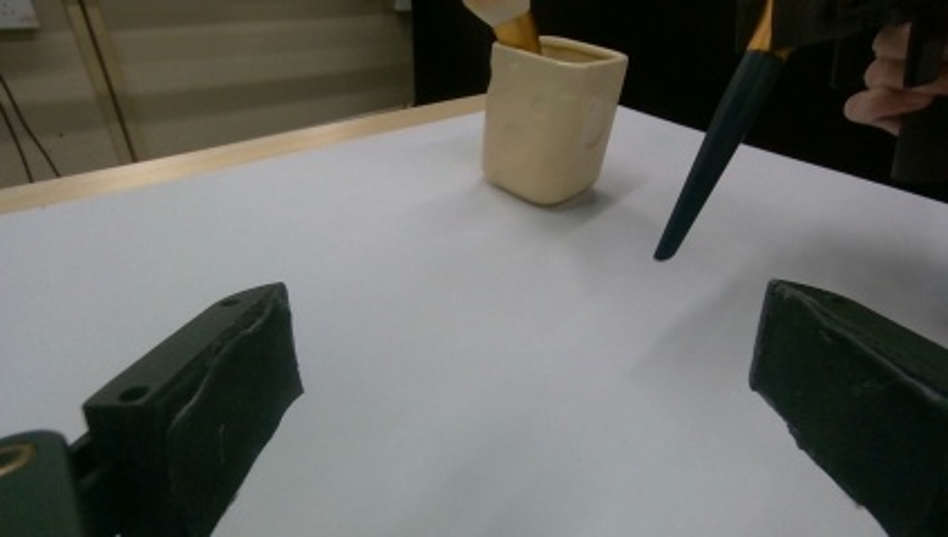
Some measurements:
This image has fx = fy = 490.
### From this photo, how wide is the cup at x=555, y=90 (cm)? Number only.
9.8

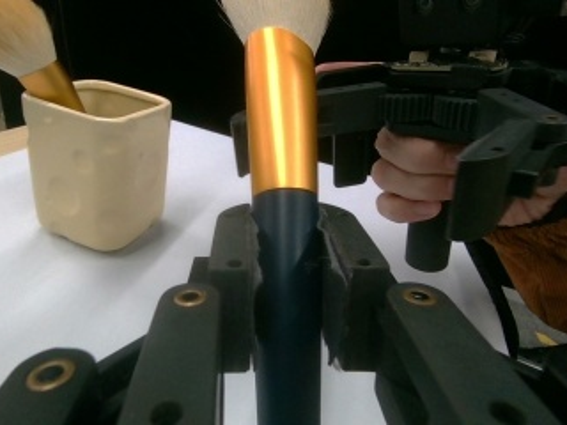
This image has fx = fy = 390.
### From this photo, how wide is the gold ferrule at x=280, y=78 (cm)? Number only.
1.6

